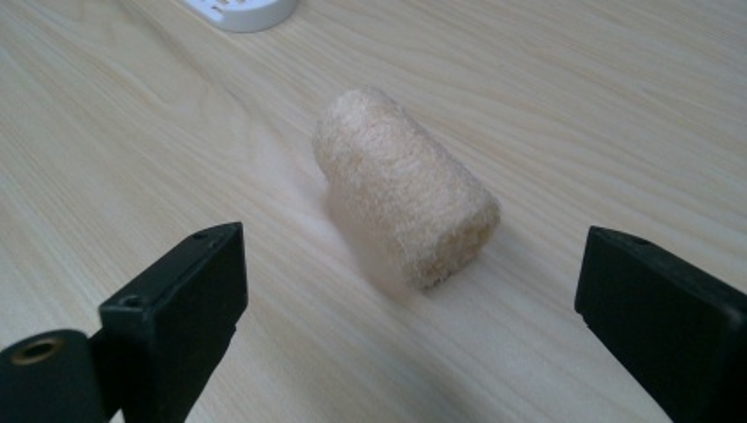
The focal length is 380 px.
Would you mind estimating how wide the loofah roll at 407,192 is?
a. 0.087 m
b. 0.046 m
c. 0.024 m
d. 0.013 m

b

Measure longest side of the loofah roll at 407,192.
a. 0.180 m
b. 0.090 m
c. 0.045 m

b

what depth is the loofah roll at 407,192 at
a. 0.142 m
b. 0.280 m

a

